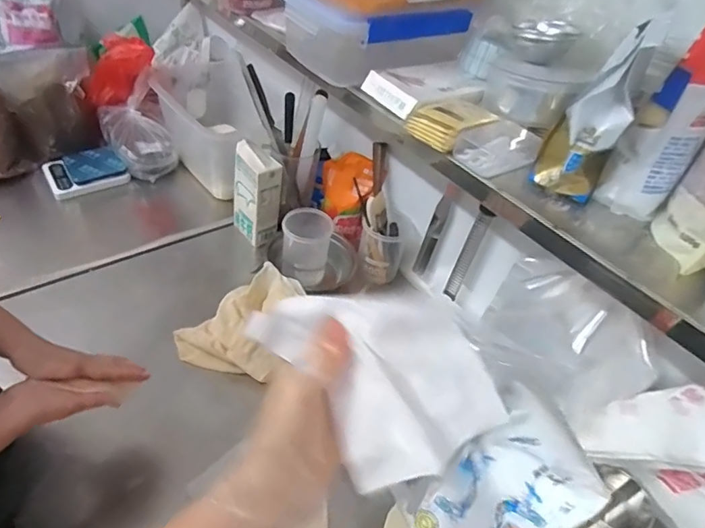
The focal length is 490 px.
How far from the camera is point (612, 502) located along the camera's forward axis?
775 mm

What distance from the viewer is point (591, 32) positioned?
1.965 ft

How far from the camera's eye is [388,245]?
1.014 m

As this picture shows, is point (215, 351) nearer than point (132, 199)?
Yes

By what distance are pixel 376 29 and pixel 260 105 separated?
35.2 cm

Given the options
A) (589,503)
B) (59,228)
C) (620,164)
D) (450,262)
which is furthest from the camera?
(59,228)

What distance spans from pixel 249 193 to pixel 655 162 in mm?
712

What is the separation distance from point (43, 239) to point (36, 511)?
2.075 feet

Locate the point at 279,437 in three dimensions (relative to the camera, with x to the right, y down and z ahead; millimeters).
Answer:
(-48, 113, 315)

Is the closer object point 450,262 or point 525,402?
point 525,402

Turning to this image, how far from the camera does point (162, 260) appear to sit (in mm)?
1007

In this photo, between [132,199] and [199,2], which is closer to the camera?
[132,199]

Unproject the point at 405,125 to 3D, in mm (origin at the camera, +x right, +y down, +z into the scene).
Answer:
(60, -166, 605)

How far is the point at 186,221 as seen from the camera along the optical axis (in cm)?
121.2

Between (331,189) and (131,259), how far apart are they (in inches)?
17.56

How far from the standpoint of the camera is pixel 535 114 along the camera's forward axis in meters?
0.611

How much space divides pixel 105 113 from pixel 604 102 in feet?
3.615

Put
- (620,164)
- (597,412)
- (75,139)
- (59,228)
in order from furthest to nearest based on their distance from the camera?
(75,139) > (59,228) > (597,412) > (620,164)

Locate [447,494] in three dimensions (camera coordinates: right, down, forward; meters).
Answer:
(0.063, 0.157, 0.340)

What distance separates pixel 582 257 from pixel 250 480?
374 millimetres

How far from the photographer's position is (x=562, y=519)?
354 millimetres

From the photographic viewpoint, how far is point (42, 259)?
41.91 inches

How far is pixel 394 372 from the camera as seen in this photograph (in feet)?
1.108
